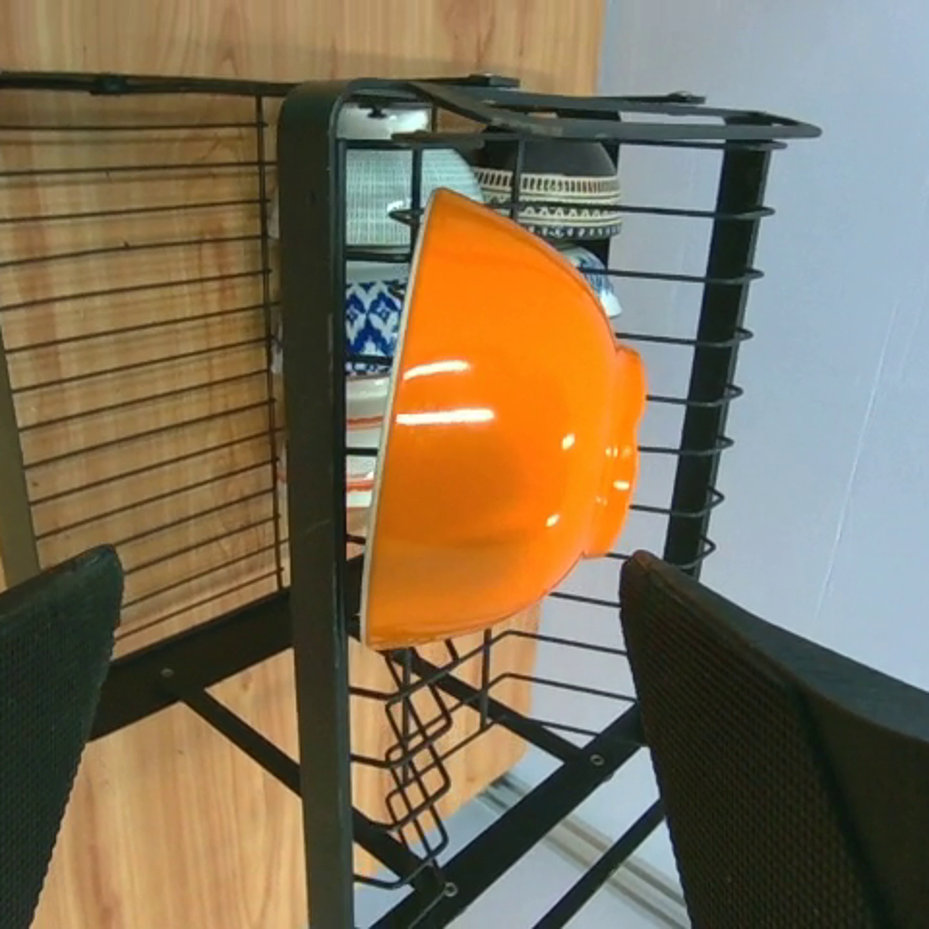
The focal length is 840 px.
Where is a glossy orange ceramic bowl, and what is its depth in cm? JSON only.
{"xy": [513, 405], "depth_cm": 18.6}
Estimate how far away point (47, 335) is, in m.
0.381
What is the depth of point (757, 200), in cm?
30.2
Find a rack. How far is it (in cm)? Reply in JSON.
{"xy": [109, 175], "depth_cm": 38.0}
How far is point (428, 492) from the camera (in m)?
0.186
